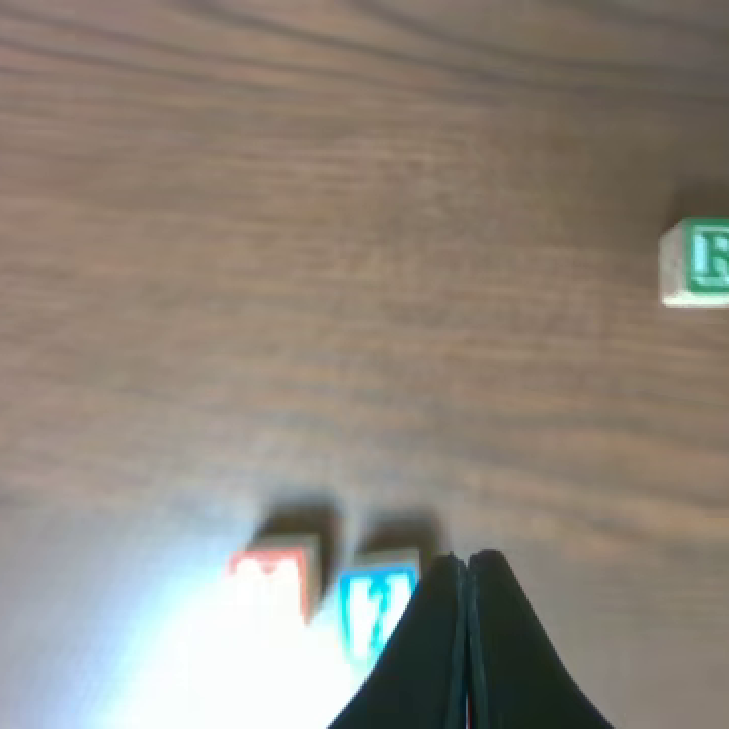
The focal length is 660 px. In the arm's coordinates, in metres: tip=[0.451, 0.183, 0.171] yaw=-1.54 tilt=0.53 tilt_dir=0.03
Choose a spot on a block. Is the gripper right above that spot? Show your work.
Block: pixel (713, 246)
Spot straight below the gripper: (457, 487)
Offset right in the picture: about 0.097 m
Offset up in the picture: about 0.094 m
Picture right, in the arm's axes = (cos(yaw), sin(yaw)) = (cos(-1.54), sin(-1.54)) = (0.031, -1.000)
Picture up, in the arm's axes = (-sin(yaw), cos(yaw)) = (1.000, 0.031)
Move = offset right * picture right + offset up * picture up = 0.097 * (0.031, -1.000) + 0.094 * (1.000, 0.031) = (0.097, -0.094) m
Goal = tip + move = (0.451, 0.183) + (0.097, -0.094) = (0.548, 0.089) m
Distance to move = sqrt(0.097^2 + (-0.094)^2) = 0.135 m
Lined up (within 0.02 m)? 0.135 >= 0.02, so no
